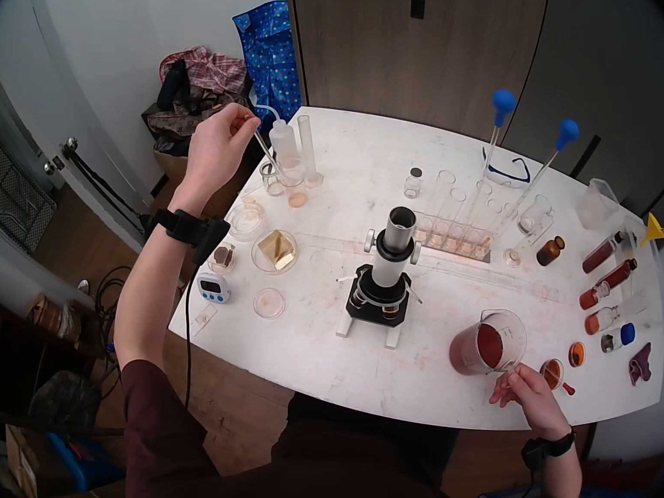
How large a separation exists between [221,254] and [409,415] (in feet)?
1.560

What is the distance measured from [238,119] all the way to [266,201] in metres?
0.278

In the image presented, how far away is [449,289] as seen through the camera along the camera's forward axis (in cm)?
48.5

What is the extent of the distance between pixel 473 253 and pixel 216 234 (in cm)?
50.1

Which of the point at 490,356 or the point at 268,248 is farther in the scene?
the point at 268,248

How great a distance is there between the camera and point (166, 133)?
110.8 centimetres

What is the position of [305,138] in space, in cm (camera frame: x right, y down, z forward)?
(-5.7, -23.7, 53.4)

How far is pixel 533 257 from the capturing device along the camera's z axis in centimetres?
50.1

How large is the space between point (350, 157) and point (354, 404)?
1.916 feet

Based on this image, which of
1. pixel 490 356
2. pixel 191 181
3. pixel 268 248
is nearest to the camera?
pixel 191 181

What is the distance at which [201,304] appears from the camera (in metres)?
0.484

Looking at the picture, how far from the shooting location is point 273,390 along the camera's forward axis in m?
1.062

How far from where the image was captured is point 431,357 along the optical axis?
0.425 metres

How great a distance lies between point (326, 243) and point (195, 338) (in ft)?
1.104

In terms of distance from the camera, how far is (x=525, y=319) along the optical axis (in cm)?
44.1

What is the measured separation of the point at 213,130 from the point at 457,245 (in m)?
0.500

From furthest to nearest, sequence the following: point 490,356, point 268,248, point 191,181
point 268,248 > point 490,356 > point 191,181

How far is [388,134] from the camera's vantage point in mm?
727

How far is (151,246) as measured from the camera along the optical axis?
10.80 inches

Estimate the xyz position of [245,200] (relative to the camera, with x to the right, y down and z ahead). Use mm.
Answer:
(-214, -118, 620)

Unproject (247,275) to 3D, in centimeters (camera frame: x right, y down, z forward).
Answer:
(-17.3, 5.5, 52.3)
